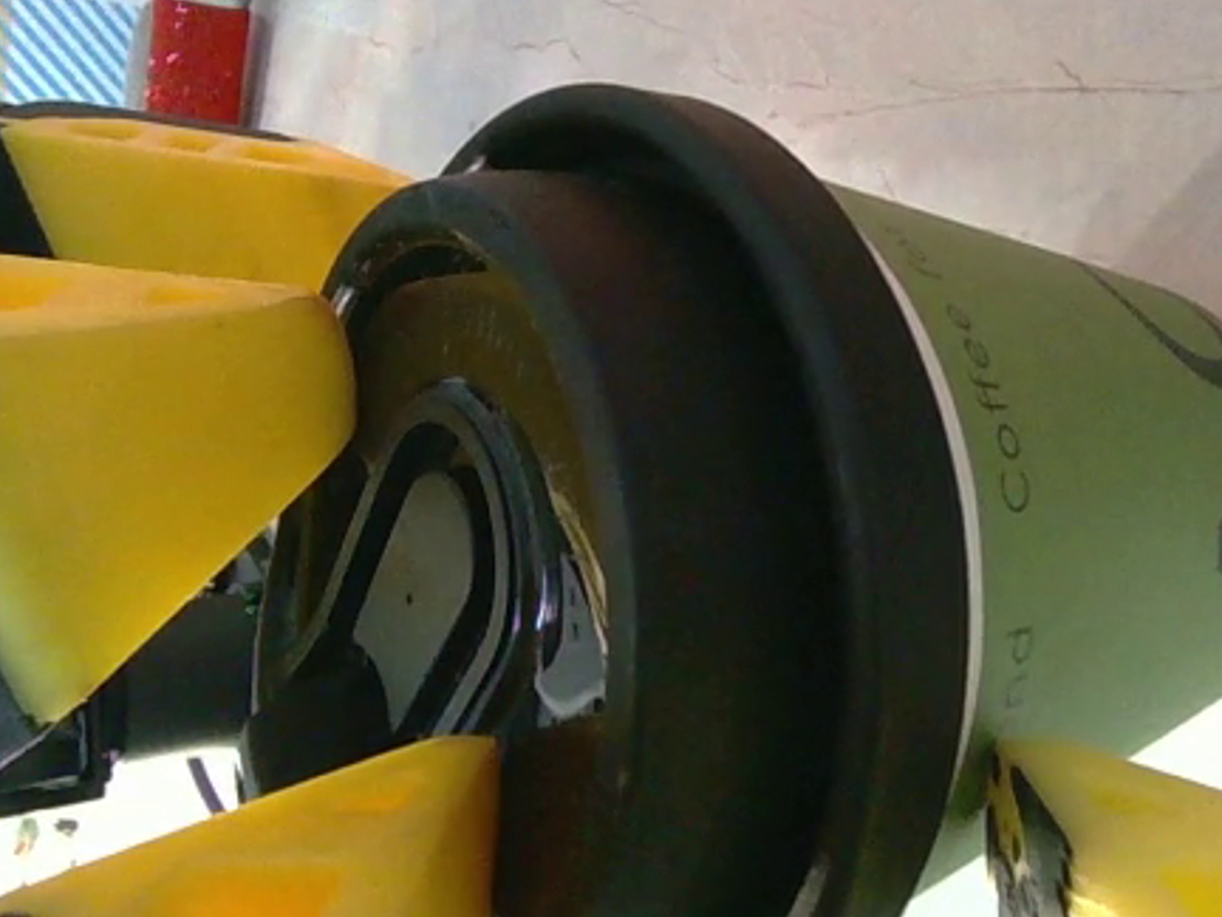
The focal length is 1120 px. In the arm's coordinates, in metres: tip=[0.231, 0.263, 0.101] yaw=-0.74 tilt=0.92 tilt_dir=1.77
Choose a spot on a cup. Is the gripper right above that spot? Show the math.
Cup: pixel (1090, 482)
Spot straight below the gripper: (754, 791)
Gap right in the picture ≈ 0.015 m
Gap up in the picture ≈ 0.024 m
Picture right, in the arm's axes = (cos(yaw), sin(yaw)) = (cos(-0.74), sin(-0.74)) = (0.738, -0.674)
Picture up, in the arm's axes = (-sin(yaw), cos(yaw)) = (0.674, 0.738)
Move = gap right × picture right + gap up × picture up = 0.015 × (0.738, -0.674) + 0.024 × (0.674, 0.738) = (0.027, 0.008) m
New position = tip + move = (0.231, 0.263) + (0.027, 0.008) = (0.258, 0.271) m
Length of the move = √(0.027² + 0.008²) = 0.028 m
Lined up (within 0.02 m)? 0.028 ≥ 0.02, so no
